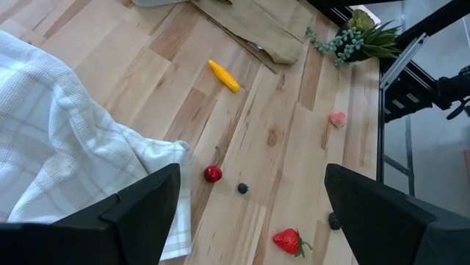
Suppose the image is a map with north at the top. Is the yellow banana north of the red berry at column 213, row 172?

yes

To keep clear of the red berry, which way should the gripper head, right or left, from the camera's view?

right

